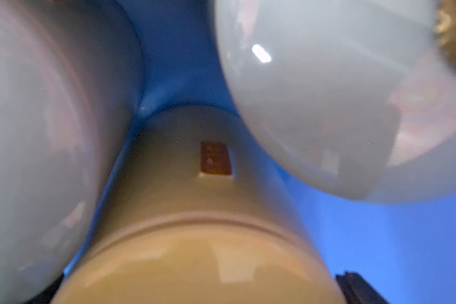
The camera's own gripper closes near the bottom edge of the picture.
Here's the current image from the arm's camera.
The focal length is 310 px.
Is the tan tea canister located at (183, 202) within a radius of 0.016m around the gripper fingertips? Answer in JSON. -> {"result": false}
